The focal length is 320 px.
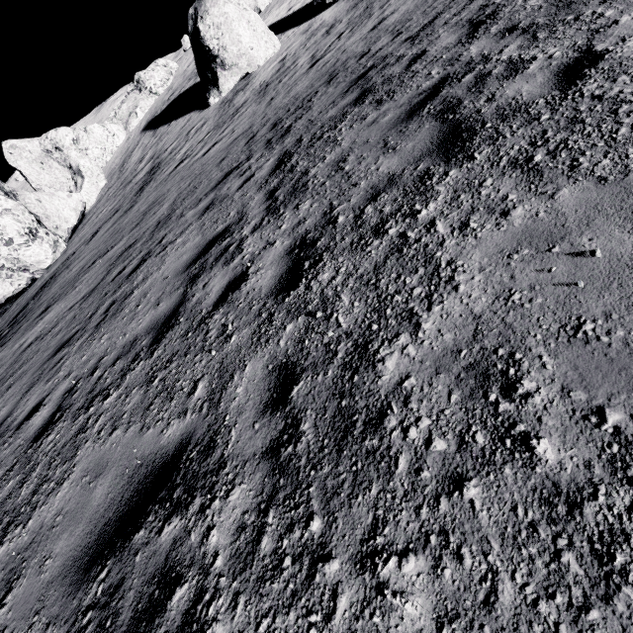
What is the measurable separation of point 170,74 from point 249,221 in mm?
44535

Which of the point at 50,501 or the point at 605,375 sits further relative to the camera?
the point at 50,501

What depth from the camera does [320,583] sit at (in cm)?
145

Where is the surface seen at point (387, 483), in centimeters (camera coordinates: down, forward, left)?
(82, 156, -35)

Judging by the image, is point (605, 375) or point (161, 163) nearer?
point (605, 375)

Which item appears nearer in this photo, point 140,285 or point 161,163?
point 140,285

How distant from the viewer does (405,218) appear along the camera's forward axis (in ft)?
9.50

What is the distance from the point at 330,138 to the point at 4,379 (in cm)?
924

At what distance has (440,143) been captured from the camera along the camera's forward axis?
341 centimetres

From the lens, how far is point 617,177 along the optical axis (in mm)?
1943

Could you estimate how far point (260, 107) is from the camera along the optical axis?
1342 centimetres

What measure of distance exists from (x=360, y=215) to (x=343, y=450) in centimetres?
245

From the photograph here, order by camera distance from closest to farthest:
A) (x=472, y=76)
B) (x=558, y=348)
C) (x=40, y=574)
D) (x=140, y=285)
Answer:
1. (x=558, y=348)
2. (x=40, y=574)
3. (x=472, y=76)
4. (x=140, y=285)

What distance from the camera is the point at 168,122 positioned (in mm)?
26516

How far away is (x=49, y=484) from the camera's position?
3328 mm

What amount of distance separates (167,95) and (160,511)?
41270mm

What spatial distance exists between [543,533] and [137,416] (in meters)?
3.37

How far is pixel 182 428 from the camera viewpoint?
8.91 ft

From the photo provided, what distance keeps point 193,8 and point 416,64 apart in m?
21.6

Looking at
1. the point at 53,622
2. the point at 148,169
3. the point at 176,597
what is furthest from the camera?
the point at 148,169

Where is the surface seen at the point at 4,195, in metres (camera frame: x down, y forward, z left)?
(-7.60, 19.86, 19.58)

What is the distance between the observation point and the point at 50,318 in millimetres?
9227

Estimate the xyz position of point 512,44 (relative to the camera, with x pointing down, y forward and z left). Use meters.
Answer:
(-3.52, 4.09, -2.54)
